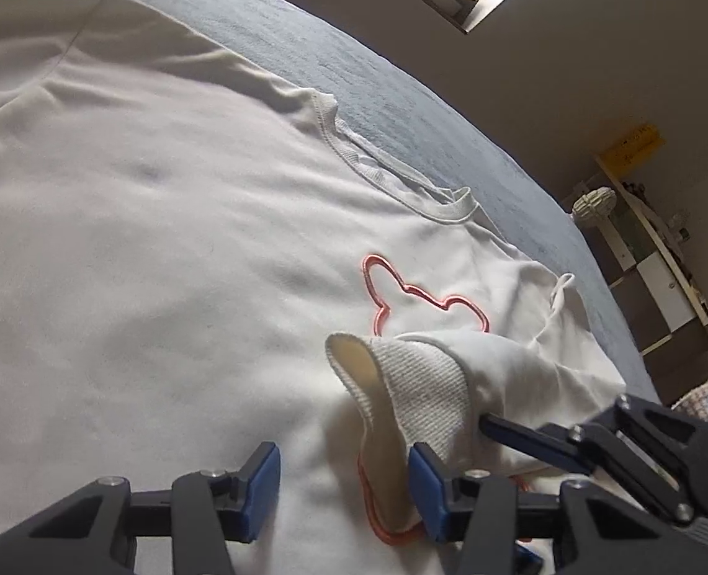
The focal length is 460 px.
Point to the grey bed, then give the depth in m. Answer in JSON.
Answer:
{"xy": [403, 106], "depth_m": 0.596}

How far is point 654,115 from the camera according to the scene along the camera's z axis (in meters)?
1.47

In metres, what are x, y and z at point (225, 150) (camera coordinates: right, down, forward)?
(-0.073, -0.081, 0.255)

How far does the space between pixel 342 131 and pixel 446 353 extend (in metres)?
0.25

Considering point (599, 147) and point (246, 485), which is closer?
point (246, 485)

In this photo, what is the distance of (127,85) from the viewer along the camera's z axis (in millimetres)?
235

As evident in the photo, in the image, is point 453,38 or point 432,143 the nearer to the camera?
point 432,143

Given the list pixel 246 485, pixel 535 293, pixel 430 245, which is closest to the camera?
pixel 246 485

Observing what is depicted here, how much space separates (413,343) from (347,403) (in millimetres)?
39

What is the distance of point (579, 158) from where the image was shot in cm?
163.6

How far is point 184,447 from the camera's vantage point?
137mm

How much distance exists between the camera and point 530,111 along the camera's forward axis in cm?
151.8

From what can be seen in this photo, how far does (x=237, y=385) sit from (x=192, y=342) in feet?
0.08

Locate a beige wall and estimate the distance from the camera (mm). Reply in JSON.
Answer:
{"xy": [619, 45], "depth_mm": 1304}

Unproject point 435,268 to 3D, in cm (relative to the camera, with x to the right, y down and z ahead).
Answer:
(6.0, -1.5, 33.8)

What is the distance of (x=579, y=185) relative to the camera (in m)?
1.69

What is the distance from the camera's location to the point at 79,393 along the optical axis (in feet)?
0.41

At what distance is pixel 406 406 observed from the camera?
0.569ft

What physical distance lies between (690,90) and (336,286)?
1.95m
